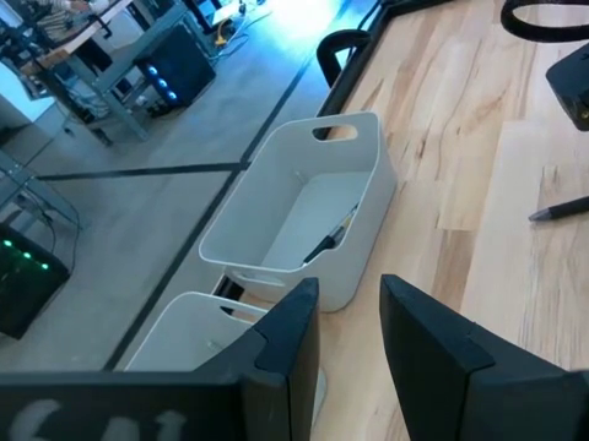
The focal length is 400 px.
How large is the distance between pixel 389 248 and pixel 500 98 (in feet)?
0.746

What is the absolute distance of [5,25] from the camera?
2.987 meters

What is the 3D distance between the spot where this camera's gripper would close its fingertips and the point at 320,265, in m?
0.209

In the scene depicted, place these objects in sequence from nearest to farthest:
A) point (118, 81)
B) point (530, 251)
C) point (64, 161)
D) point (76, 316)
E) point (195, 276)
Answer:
point (530, 251), point (195, 276), point (76, 316), point (118, 81), point (64, 161)

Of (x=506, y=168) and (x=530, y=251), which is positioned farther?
(x=506, y=168)

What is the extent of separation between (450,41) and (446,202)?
316mm

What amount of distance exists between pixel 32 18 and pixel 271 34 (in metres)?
1.844

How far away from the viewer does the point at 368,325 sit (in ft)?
1.114

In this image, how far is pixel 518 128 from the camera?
402 millimetres

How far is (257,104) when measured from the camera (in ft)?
9.285

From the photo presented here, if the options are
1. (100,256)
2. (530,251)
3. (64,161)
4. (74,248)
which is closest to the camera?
(530,251)

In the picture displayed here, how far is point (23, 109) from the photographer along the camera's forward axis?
16.388 feet

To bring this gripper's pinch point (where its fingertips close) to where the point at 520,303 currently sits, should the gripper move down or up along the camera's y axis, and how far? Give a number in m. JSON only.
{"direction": "down", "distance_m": 0.042}

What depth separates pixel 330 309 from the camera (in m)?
0.361

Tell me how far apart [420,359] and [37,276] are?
2757 millimetres

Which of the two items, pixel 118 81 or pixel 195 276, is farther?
pixel 118 81

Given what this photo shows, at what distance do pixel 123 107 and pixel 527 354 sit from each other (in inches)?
142.00

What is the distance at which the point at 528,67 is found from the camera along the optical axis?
45.4cm

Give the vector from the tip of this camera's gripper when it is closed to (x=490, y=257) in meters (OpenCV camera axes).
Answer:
(0.149, 0.011, 0.216)

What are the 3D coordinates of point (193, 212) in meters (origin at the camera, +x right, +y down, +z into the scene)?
(-0.570, -0.045, 2.279)

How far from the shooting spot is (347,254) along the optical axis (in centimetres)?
34.1

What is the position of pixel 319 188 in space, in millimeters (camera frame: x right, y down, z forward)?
(31, -40, 487)

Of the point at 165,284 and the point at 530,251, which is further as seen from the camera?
the point at 165,284

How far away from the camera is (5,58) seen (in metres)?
3.189

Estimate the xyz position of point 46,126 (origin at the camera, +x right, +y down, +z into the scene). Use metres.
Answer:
(-3.069, -1.162, 5.021)

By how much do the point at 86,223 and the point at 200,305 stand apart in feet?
9.380

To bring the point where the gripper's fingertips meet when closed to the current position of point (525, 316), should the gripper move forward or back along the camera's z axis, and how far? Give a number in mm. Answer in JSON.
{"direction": "forward", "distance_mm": 173}
